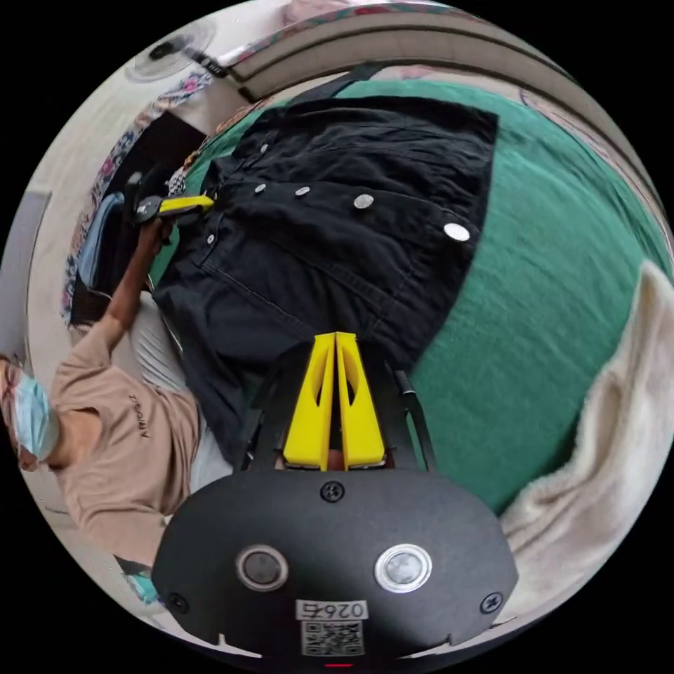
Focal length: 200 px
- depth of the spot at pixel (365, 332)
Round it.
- about 8 inches
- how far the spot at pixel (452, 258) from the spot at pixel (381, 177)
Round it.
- about 6 inches
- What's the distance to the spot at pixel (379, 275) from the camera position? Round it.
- about 8 inches
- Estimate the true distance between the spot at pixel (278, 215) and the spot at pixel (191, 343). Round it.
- about 11 inches
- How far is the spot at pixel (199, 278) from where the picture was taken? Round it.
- about 14 inches
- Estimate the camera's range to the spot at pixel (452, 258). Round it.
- about 6 inches
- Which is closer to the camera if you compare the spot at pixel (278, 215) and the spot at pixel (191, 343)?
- the spot at pixel (278, 215)
